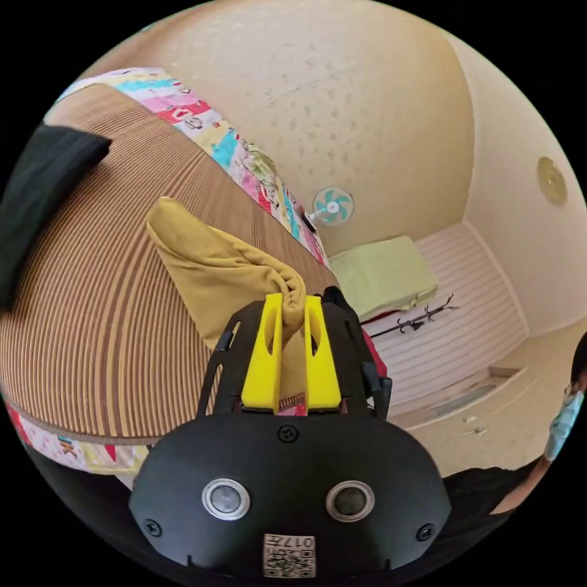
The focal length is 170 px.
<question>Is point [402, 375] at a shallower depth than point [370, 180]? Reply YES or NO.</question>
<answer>NO.</answer>
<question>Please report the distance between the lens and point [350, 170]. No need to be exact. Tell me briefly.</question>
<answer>Somewhere near 141 centimeters.</answer>
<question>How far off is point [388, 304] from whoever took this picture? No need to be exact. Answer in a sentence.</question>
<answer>The depth is 213 centimeters.</answer>
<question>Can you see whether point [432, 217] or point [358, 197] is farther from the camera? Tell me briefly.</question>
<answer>Farther: point [432, 217]</answer>
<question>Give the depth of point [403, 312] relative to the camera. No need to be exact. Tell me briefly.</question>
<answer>227 centimeters, roughly.</answer>
